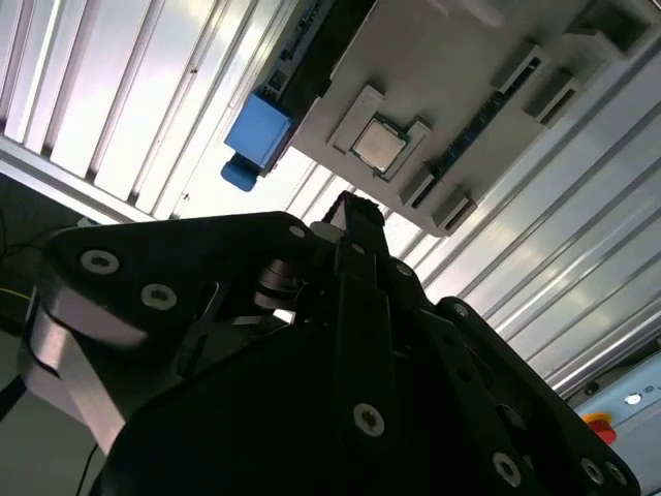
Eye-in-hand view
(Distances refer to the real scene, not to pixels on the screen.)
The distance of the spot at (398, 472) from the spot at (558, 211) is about 14 inches.
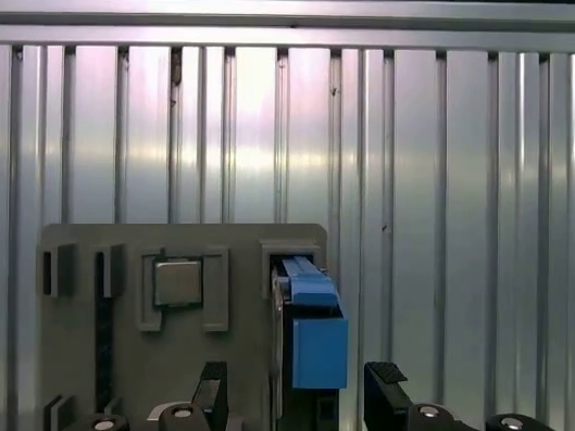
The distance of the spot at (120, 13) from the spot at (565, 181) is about 14 inches.
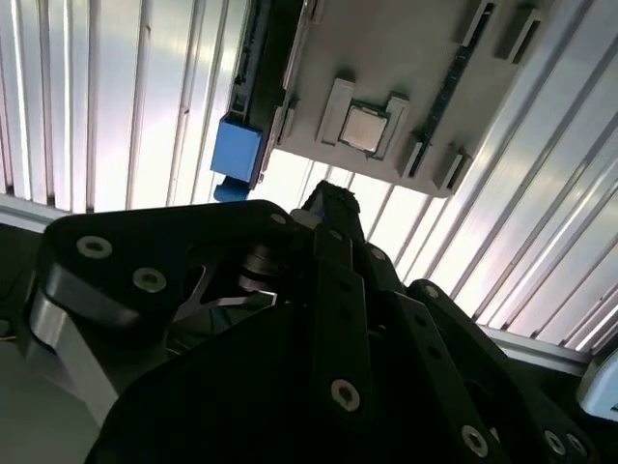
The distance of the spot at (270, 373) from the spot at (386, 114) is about 11 inches.
